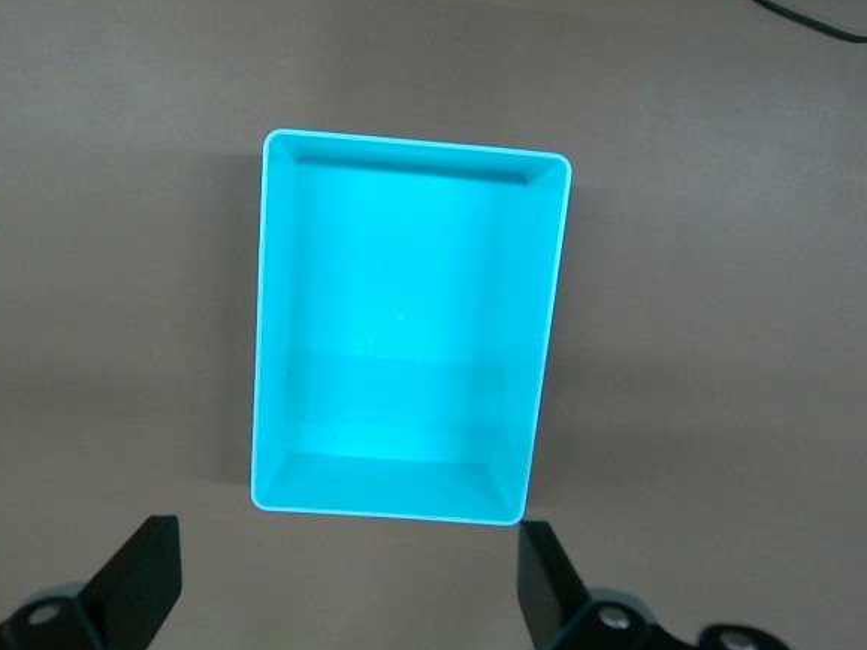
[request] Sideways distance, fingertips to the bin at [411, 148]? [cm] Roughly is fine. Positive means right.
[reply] 3
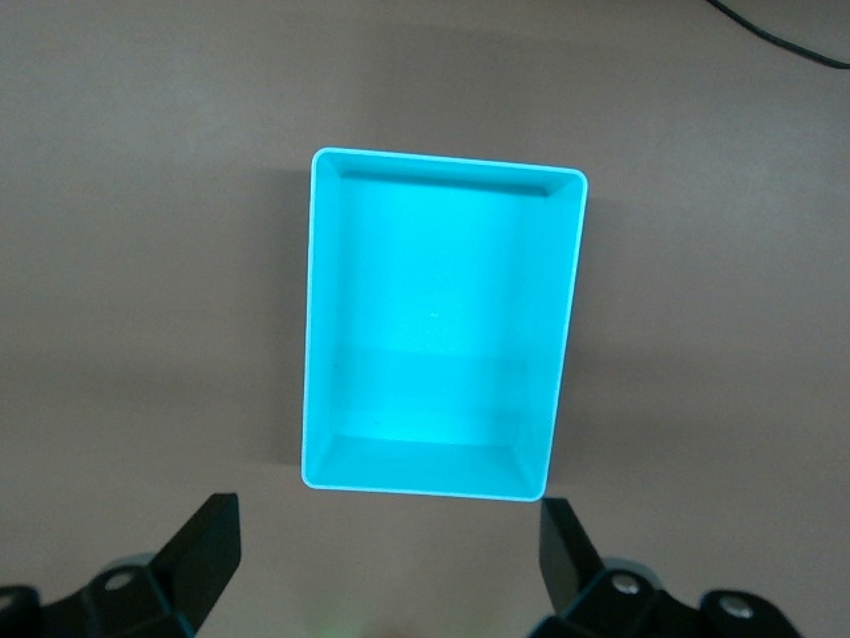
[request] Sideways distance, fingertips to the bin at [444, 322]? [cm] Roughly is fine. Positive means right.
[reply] 3
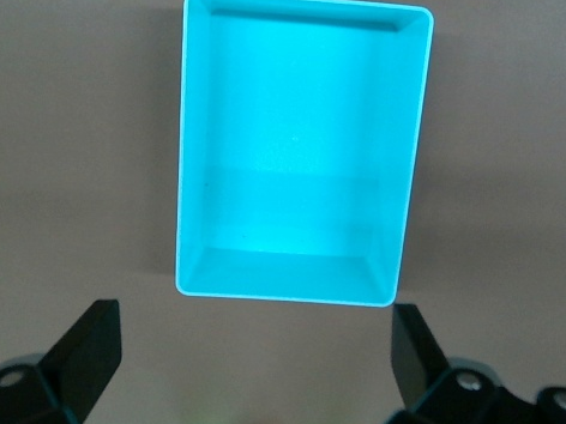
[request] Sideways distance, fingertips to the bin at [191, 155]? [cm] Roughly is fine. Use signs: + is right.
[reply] -9
